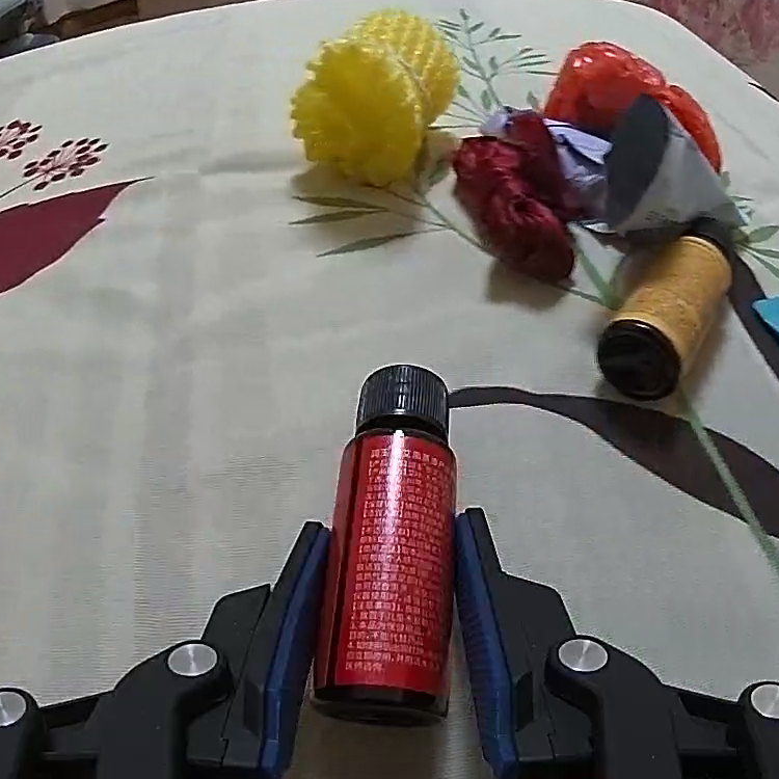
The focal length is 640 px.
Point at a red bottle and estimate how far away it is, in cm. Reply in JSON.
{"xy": [384, 632], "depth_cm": 9.4}
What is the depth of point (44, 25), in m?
2.184
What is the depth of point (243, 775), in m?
0.060
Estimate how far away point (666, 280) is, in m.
0.156
